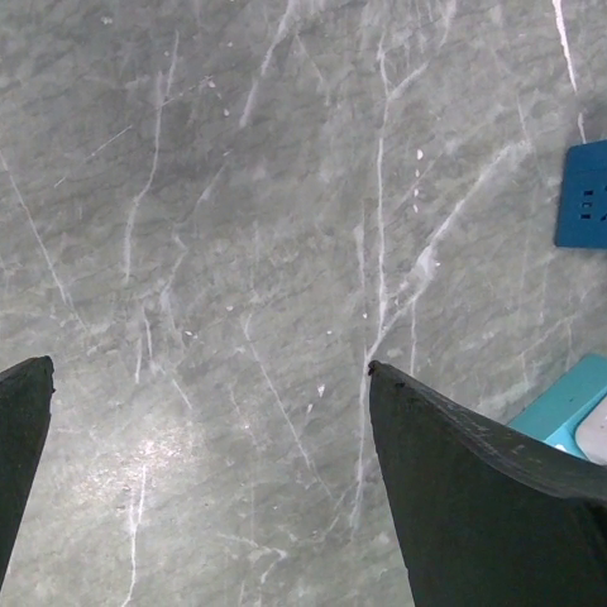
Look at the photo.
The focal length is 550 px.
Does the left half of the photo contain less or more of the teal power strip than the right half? Less.
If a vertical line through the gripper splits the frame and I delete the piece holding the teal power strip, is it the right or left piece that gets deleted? Right.
